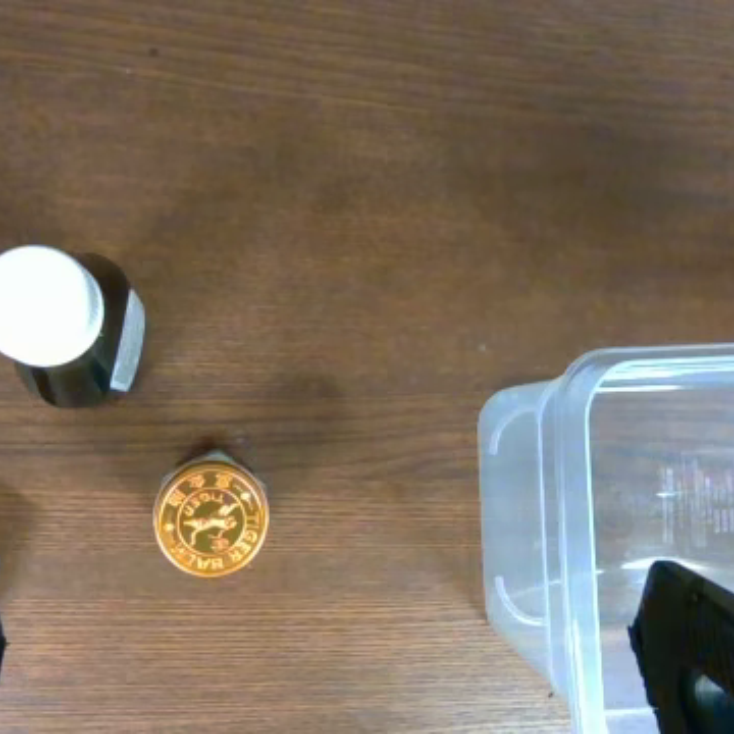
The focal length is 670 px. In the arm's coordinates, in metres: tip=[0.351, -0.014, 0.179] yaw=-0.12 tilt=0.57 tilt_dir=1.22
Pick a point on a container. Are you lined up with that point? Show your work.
Container: pixel (714, 457)
Going straight down, the gripper lands at: (261, 503)
Offset right in the picture ≈ 0.223 m
Offset up in the picture ≈ 0.016 m
Picture right, in the arm's axes = (cos(yaw), sin(yaw)) = (cos(-0.12), sin(-0.12)) = (0.993, -0.120)
Picture up, in the arm's axes = (-sin(yaw), cos(yaw)) = (0.120, 0.993)
Move = offset right · picture right + offset up · picture up = 0.223 · (0.993, -0.120) + 0.016 · (0.120, 0.993) = (0.223, -0.011) m
New position = tip + move = (0.351, -0.014) + (0.223, -0.011) = (0.574, -0.025) m
Distance to move = √(0.223² + (-0.011)²) = 0.223 m
Lined up (within 0.02 m)? 0.223 ≥ 0.02, so no
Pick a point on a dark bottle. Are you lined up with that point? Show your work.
Dark bottle: pixel (58, 304)
Going straight down, the gripper lands at: (261, 503)
Offset right in the picture ≈ -0.056 m
Offset up in the picture ≈ 0.057 m
Picture right, in the arm's axes = (cos(yaw), sin(yaw)) = (cos(-0.12), sin(-0.12)) = (0.993, -0.120)
Picture up, in the arm's axes = (-sin(yaw), cos(yaw)) = (0.120, 0.993)
Move = offset right · picture right + offset up · picture up = -0.056 · (0.993, -0.120) + 0.057 · (0.120, 0.993) = (-0.049, 0.063) m
New position = tip + move = (0.351, -0.014) + (-0.049, 0.063) = (0.302, 0.049) m
Distance to move = √((-0.049)² + 0.063²) = 0.080 m
Lined up (within 0.02 m)? 0.080 ≥ 0.02, so no
